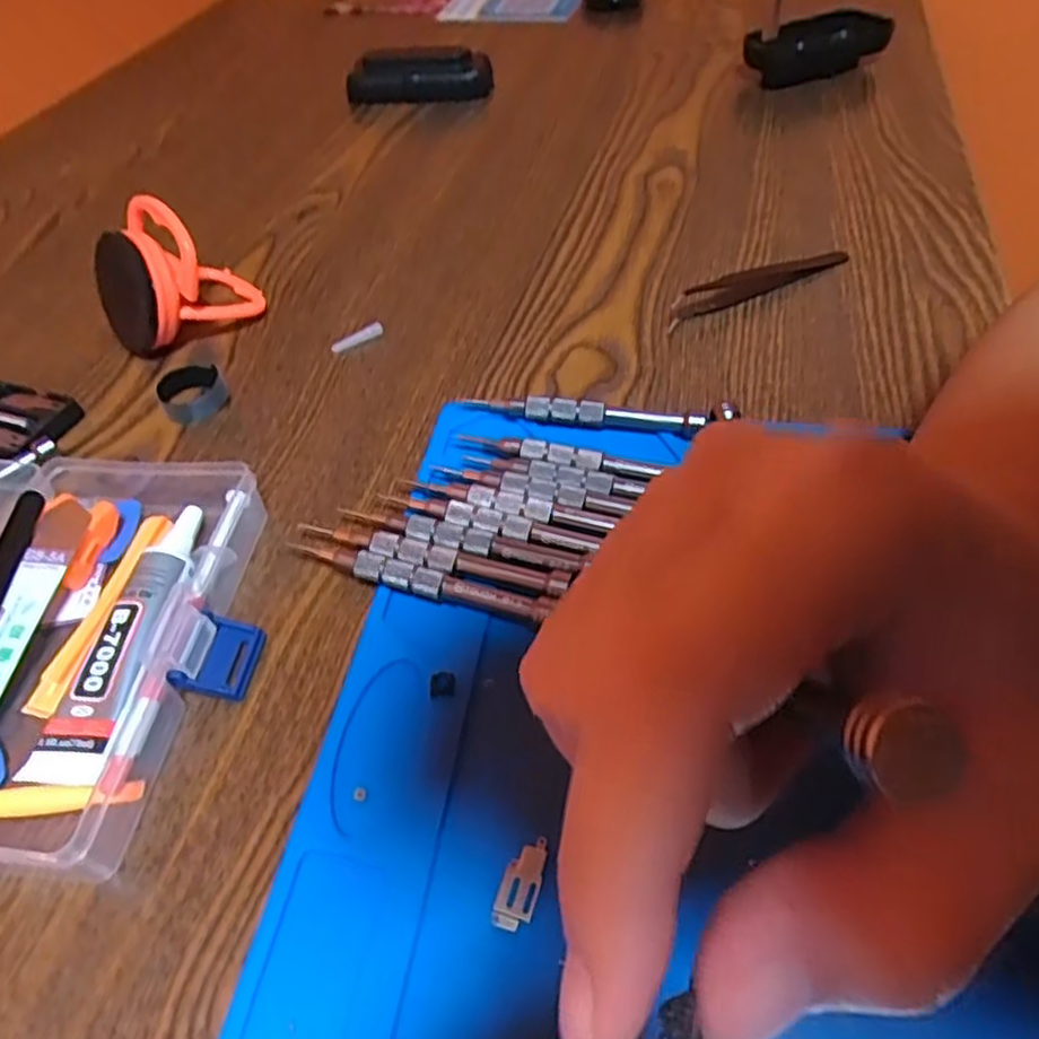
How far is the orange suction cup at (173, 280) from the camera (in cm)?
37.4
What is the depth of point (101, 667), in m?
0.246
